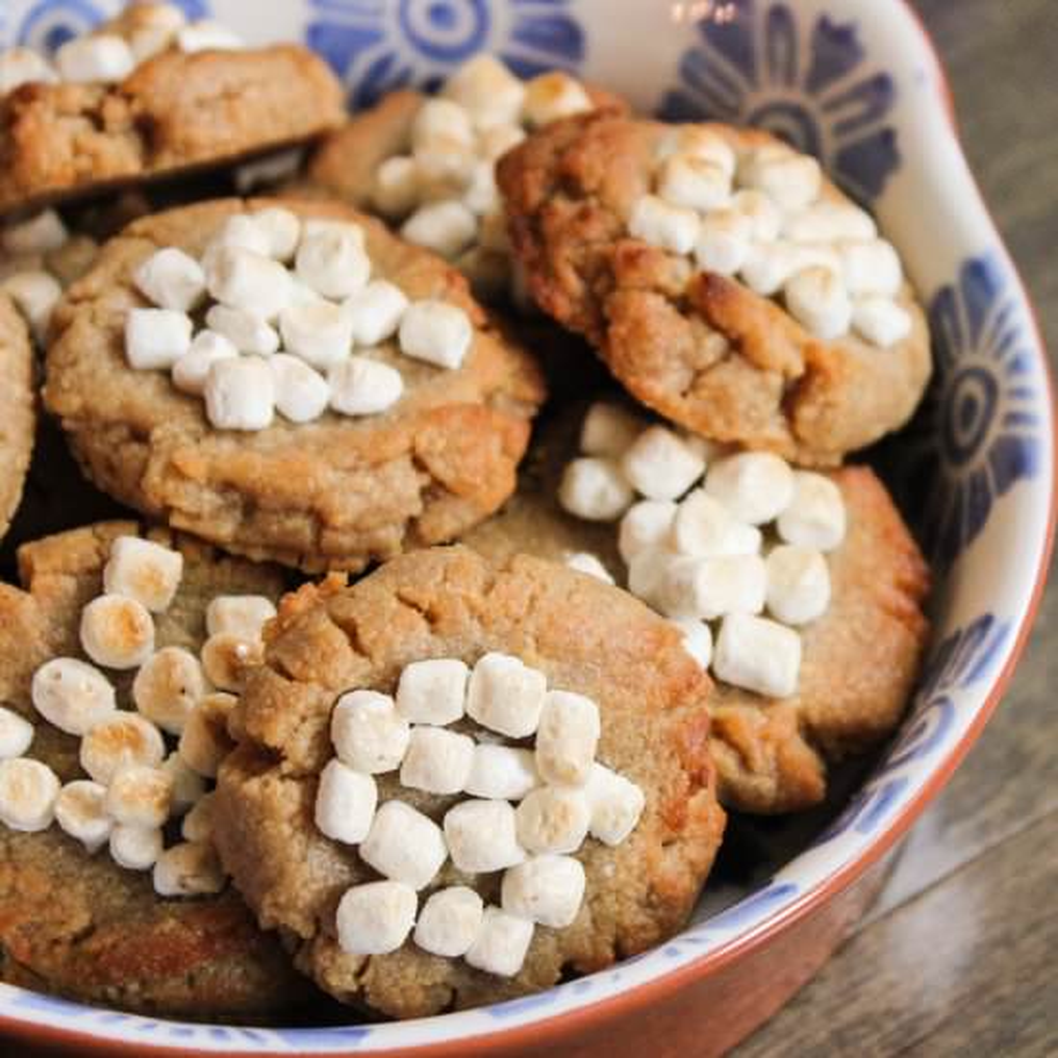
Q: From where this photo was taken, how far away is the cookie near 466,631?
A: About 14.3 inches
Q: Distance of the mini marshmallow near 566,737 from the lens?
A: About 14.0 inches
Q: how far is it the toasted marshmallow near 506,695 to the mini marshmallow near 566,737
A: About 0.4 inches
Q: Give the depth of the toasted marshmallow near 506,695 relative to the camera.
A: About 13.9 inches
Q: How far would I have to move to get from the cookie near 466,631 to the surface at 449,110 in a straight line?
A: About 4.8 inches
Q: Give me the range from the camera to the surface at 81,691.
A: About 14.7 inches
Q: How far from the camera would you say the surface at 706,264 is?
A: About 15.9 inches
